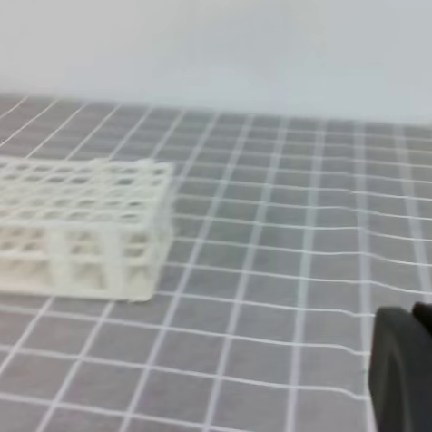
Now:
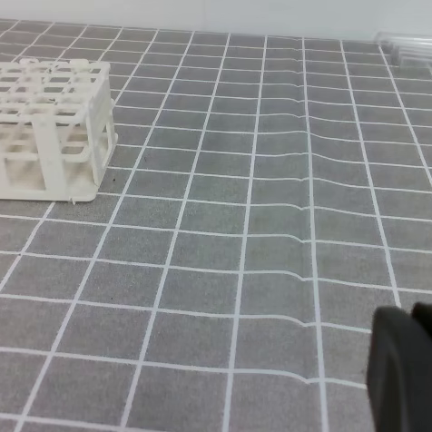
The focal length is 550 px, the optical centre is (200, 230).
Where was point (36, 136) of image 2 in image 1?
[102, 242]
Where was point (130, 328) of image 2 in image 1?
out of view
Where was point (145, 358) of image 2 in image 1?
out of view
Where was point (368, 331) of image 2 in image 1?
out of view
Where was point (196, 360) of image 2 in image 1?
out of view
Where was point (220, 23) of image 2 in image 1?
[275, 106]
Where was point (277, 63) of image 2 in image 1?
[332, 150]
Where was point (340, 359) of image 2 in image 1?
out of view
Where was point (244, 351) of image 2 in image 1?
out of view
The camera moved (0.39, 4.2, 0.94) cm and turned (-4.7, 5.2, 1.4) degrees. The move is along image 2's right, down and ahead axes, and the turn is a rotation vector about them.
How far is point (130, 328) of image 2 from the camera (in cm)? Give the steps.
In image 1: out of view, so can't triangulate
Estimated depth ~ 30.5 cm
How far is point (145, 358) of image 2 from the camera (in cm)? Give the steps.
In image 1: out of view, so can't triangulate
Estimated depth ~ 28.8 cm
